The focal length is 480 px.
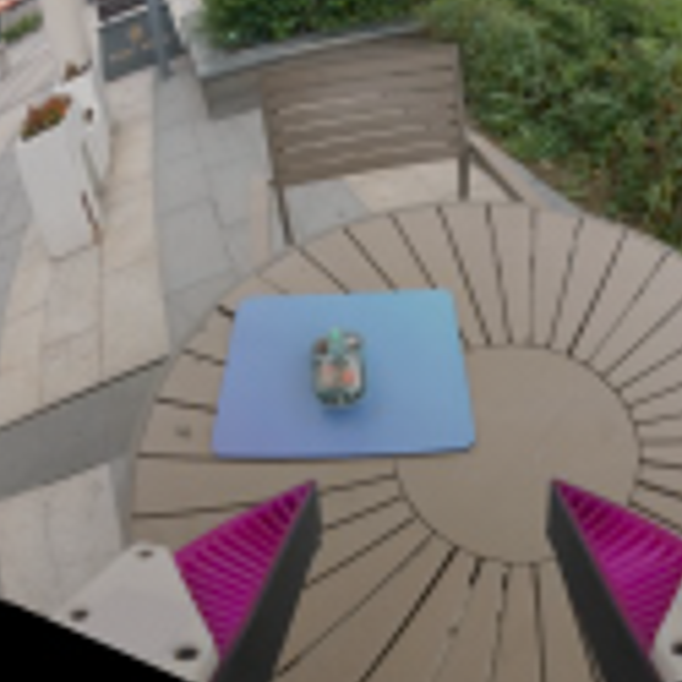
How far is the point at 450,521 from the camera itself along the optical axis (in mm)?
392

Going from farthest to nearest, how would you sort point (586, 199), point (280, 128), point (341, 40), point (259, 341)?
point (341, 40), point (586, 199), point (280, 128), point (259, 341)

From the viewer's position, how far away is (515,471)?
1.355 ft

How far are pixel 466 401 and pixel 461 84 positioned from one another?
2.892 feet

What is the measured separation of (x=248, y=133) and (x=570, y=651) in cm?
278.1

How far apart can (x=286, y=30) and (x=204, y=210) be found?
1703mm

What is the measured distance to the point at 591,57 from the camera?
1.846m

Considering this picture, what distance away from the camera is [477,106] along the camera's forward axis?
7.572 feet

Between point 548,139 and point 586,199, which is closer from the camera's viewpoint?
point 586,199

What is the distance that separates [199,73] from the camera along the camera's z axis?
2.557 m

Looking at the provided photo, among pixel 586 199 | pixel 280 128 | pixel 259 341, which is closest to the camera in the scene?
pixel 259 341

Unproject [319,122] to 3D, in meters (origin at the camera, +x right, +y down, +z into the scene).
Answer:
(-0.068, -0.502, 1.033)

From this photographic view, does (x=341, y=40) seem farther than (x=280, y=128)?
Yes

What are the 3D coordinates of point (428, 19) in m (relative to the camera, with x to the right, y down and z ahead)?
(0.451, -1.994, 2.446)

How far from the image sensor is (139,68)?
4212 mm

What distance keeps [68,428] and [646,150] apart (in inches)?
96.72

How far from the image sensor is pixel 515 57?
77.72 inches

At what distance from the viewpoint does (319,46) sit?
262.4 cm

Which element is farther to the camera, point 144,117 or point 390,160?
point 144,117

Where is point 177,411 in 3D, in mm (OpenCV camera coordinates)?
(-183, 78, 502)

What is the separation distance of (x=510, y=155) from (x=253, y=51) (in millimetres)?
1839

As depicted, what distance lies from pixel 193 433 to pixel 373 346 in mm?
218

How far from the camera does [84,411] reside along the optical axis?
1452mm
